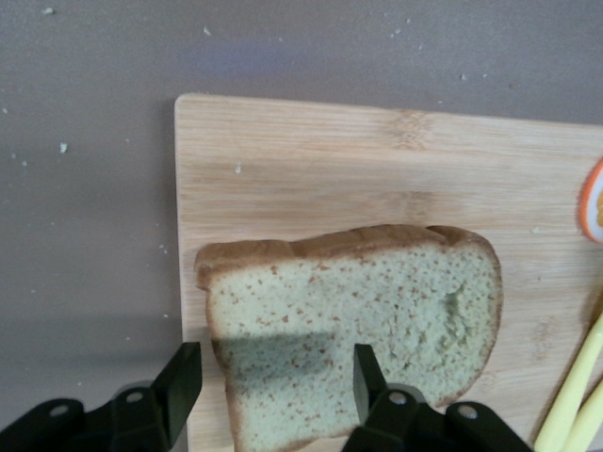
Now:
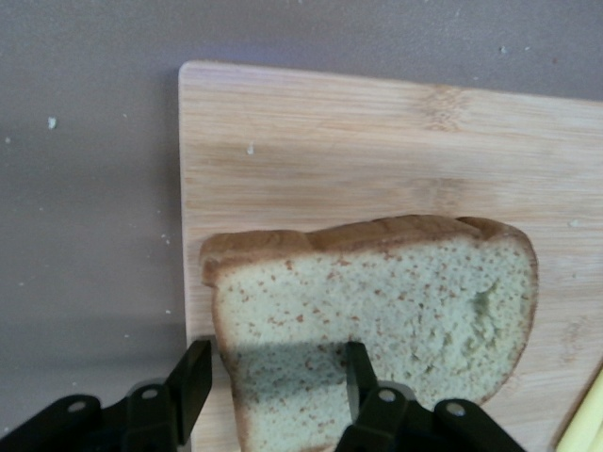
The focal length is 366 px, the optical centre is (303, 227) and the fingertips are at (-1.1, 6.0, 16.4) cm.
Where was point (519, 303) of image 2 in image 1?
[486, 303]
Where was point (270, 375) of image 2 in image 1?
[259, 372]
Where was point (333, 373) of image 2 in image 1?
[318, 370]
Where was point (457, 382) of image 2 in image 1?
[433, 378]
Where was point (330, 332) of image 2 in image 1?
[313, 332]
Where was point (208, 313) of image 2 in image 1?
[202, 315]
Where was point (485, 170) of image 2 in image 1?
[451, 184]
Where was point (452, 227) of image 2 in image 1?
[421, 234]
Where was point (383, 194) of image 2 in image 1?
[359, 206]
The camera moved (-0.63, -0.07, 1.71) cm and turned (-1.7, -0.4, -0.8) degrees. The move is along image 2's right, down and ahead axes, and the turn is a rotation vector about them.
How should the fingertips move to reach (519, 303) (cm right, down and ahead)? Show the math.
Same point in image 1: (486, 303)
Lens distortion: small
Corrected for the turn = (486, 303) rotated by (1.7, 0.4, 0.8) degrees = (487, 295)
Shift in x = 487 − 519 = -32 px
Pixels from centre = 487 − 303 = 184 px
Depth = (focal length × move right − pixels from centre × move ahead) / shift = (366 × (-0.63) − 184 × 1.71) / (-32) = (-230.58 − 314.64) / (-32) = -545.22 / (-32) = 17.0 cm
Right of the camera = (x − centre x) × depth / focal length = (519 − 303) × 17.0 / 366 = 10.0 cm
Down from the camera = (y − centre y) × depth / focal length = (303 − 227) × 17.0 / 366 = 3.5 cm
Offset = (right, down, depth) − fingertips = (10.0, 3.5, 17.0) − (-1.1, 6.0, 16.4) = (11.1, -2.5, 0.6) cm
If I closed now, would that point be between the fingertips? no
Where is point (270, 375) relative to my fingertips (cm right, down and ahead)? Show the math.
Same point in image 1: (259, 372)
Lens distortion: small
Corrected for the turn = (259, 372) rotated by (1.7, 0.4, 0.8) degrees = (260, 359)
Shift in y = 359 − 375 = -16 px
Pixels from centre = 359 − 227 = 132 px
Depth = (focal length × move down − pixels from centre × move ahead) / shift = (366 × (-0.07) − 132 × 1.71) / (-16) = (-25.62 − 225.72) / (-16) = -251.34 / (-16) = 15.7 cm
Right of the camera = (x − centre x) × depth / focal length = (270 − 303) × 15.7 / 366 = -1.4 cm
Down from the camera = (y − centre y) × depth / focal length = (375 − 227) × 15.7 / 366 = 6.3 cm
Offset = (right, down, depth) − fingertips = (-1.4, 6.3, 15.7) − (-1.1, 6.0, 16.4) = (-0.3, 0.3, -0.7) cm
If I closed now, would that point be between the fingertips? yes
